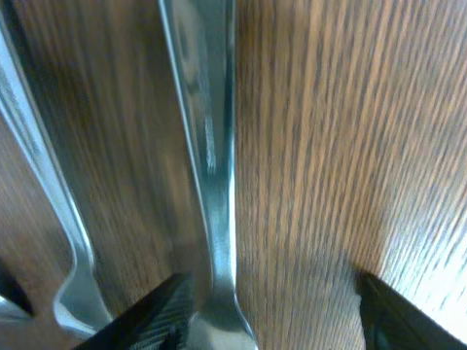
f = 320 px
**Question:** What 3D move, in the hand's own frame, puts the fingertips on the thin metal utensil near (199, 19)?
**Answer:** left: 1.4 cm, then up: 7.3 cm, then back: 0.2 cm

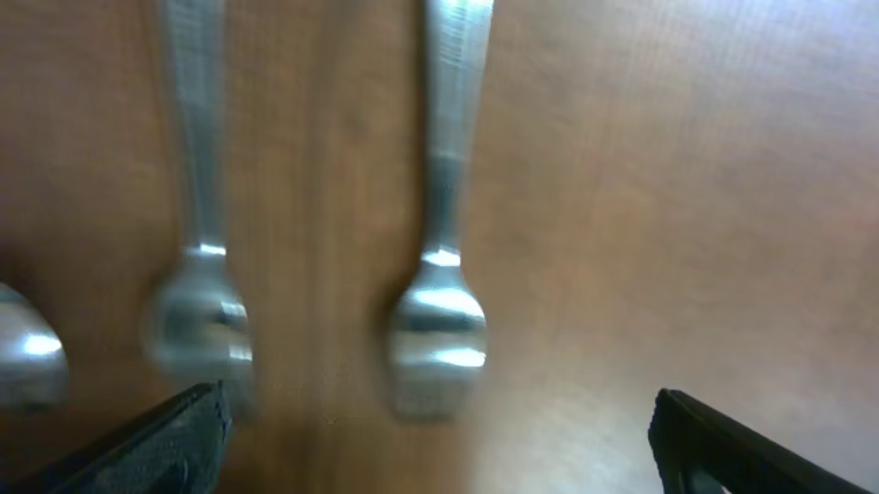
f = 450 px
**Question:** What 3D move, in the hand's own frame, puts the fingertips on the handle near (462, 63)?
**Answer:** right: 0.7 cm, then up: 6.6 cm, then forward: 6.5 cm

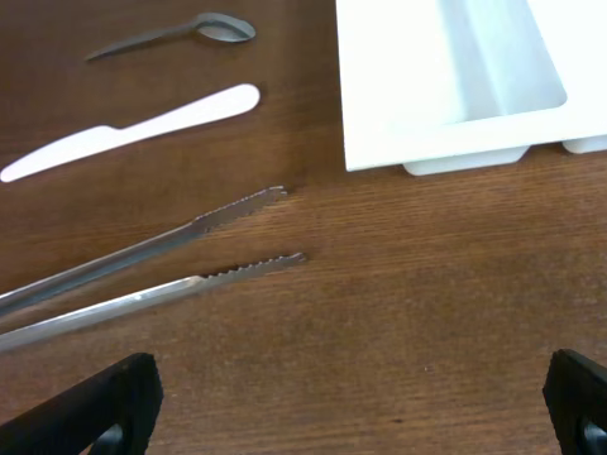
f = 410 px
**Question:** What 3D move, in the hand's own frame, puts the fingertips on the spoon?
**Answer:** left: 9.2 cm, then up: 7.2 cm, then forward: 25.0 cm

